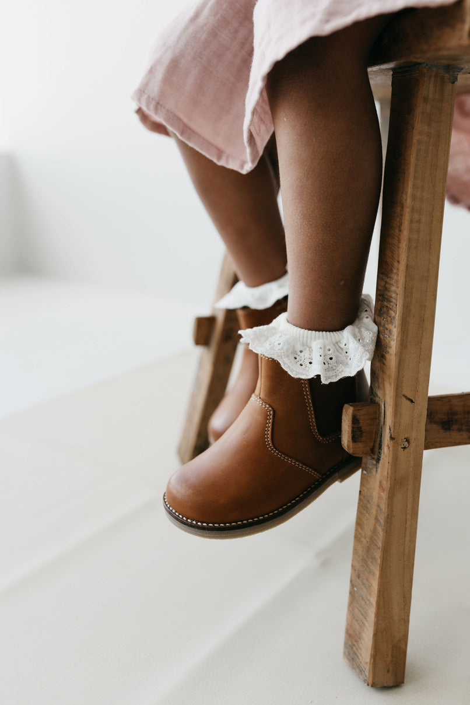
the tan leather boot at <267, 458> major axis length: 17.2cm
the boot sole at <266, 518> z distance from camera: 69.4cm
